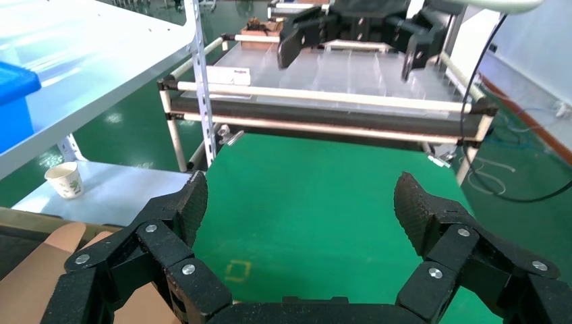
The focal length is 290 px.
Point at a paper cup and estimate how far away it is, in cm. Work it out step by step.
Position in the image: (62, 177)
Endpoints: (59, 165), (68, 198)
Apparent size = sqrt((68 - 59)**2 + (198 - 165)**2) = 34 px
Real size ~ 9.5 cm
Distance from the camera = focal length * real size / apparent size = 290 * 9.5 / 34 = 81.0 cm
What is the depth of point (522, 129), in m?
2.404
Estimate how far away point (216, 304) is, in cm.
7.4
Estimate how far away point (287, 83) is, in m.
1.084
